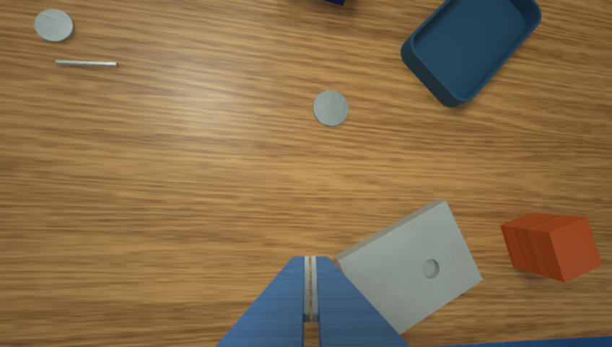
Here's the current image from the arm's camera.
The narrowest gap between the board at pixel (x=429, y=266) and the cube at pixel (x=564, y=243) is 3.7 cm.
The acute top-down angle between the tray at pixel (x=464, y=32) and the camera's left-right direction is 46 deg.
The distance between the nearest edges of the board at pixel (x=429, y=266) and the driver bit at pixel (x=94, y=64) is 18.3 cm.
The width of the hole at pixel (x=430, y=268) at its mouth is 1.3 cm.
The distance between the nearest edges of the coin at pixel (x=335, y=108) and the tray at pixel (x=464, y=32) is 5.7 cm.
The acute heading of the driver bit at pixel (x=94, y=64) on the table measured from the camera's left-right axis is 2 deg.
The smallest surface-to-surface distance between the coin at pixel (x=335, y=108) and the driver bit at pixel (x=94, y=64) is 12.4 cm.
